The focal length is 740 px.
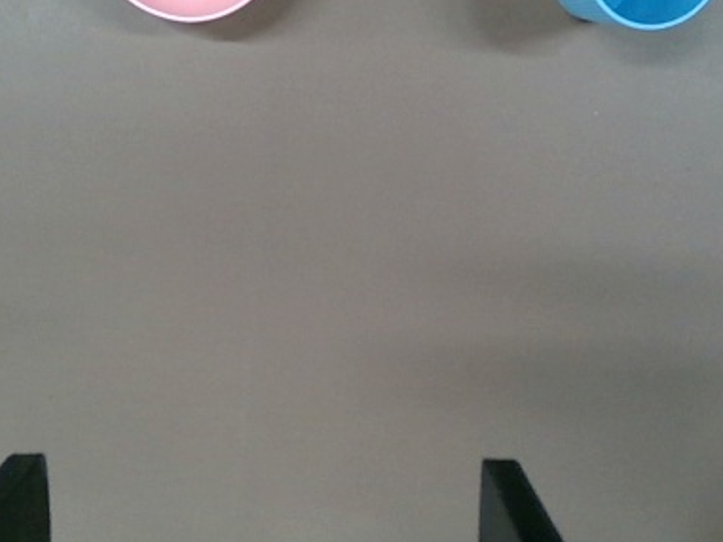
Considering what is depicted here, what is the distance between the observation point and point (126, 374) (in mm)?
586

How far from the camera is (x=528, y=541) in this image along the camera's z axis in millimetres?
122

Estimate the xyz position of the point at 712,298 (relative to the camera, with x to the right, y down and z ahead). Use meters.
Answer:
(0.271, 0.020, 0.586)

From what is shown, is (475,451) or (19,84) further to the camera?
(475,451)

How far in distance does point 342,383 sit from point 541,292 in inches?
6.75

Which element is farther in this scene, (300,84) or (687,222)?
(687,222)

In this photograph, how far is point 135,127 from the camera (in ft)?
1.763

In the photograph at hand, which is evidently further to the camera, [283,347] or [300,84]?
[283,347]

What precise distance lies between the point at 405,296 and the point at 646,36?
26.2 cm

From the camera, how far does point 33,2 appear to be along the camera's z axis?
512mm

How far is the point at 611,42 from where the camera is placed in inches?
21.05

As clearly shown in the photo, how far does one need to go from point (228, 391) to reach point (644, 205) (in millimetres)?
353

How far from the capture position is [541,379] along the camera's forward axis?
59.9 cm

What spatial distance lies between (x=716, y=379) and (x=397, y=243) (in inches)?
10.89

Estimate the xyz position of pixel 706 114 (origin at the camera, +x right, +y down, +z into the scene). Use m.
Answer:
(0.256, -0.117, 0.551)

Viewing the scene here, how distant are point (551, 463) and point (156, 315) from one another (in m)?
0.339

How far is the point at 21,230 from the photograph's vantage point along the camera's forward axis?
21.80 inches

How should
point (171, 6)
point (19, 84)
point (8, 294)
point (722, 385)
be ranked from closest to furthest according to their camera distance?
1. point (171, 6)
2. point (19, 84)
3. point (8, 294)
4. point (722, 385)

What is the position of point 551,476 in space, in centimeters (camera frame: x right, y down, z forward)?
(15.3, 16.6, 62.0)

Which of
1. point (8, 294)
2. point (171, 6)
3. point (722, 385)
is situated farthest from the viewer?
point (722, 385)

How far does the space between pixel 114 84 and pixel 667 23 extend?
37.9 cm

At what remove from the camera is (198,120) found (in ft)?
1.764

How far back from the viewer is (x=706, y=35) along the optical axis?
53.6 cm
